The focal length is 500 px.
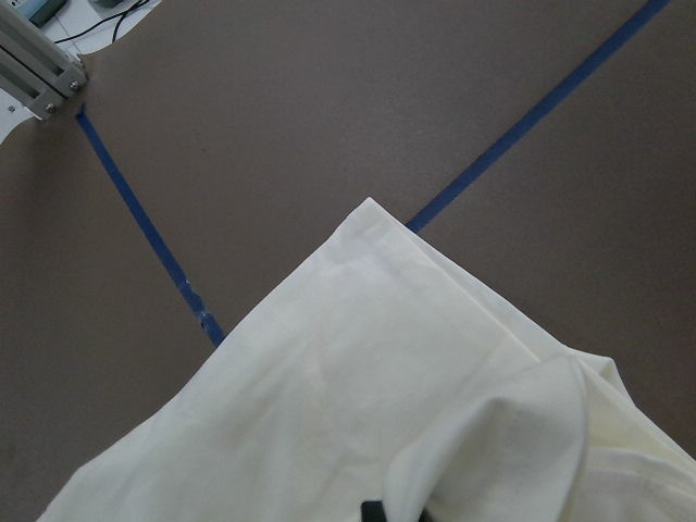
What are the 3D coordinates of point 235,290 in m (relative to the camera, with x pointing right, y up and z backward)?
(-0.079, -0.022, -0.347)

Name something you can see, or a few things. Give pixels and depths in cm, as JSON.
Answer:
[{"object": "cloth", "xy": [327, 413], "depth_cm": 28.5}]

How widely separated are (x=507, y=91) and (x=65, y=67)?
0.42m

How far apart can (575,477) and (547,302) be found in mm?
90

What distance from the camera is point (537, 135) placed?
31.2 cm

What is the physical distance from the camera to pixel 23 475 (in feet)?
1.15

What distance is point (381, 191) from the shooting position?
33.6cm

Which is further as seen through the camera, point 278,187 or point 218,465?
point 278,187

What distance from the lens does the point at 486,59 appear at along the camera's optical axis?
349 millimetres

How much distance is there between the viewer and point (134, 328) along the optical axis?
1.201ft

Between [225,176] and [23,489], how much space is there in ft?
0.86

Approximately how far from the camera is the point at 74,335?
1.263 ft

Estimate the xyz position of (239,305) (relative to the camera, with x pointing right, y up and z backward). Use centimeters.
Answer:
(-7.4, -3.1, -34.1)

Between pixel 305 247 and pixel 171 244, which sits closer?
pixel 305 247

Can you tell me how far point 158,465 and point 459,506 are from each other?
191 mm

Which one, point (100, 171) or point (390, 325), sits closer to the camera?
point (390, 325)

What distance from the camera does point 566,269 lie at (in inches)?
10.78

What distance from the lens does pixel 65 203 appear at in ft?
1.48
